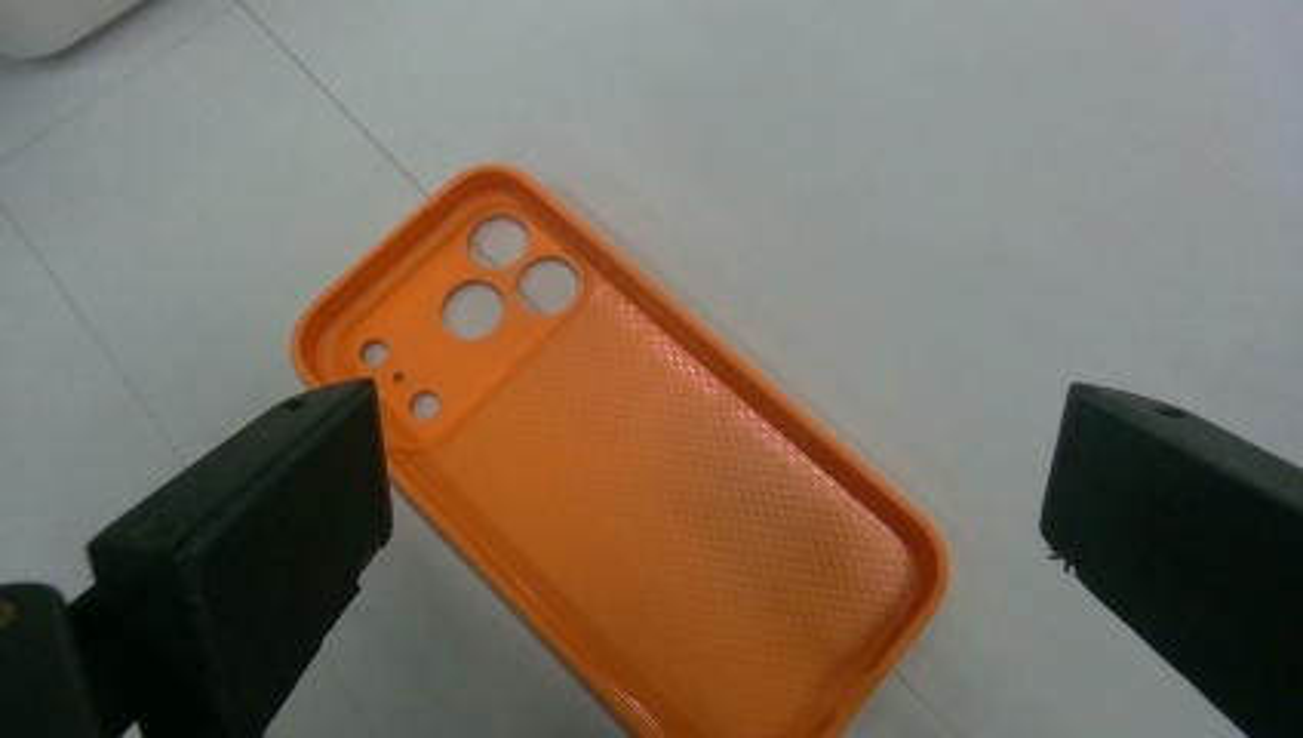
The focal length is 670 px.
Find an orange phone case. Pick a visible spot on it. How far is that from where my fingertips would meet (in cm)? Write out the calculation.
Where the fingertips would meet: pixel (703, 407), depth ≈ 11.2 cm
Orange phone case: pixel (616, 493), depth ≈ 15.8 cm
Forward = object depth − fingertip depth = 15.8 − 11.2 = 4.6 cm
Right of the fingertips ≈ -1.7 cm
Down from the fingertips ≈ 2.3 cm
Straight-line distance = √(forward² + right² + down²) = √(4.6² + (-1.7)² + 2.3²) = 5.4 cm
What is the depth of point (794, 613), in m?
0.149
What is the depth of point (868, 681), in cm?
14.2
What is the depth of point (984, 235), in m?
0.177
